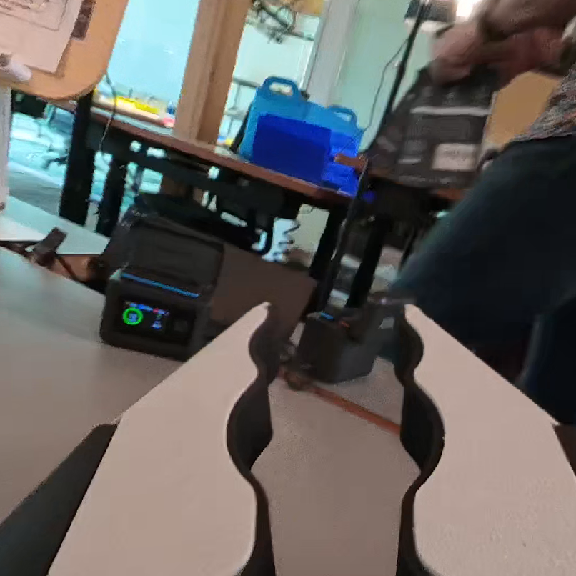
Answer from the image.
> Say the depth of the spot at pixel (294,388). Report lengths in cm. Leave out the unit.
45.6
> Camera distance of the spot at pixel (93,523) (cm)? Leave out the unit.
7.7
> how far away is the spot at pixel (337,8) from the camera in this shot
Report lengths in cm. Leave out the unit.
408.6
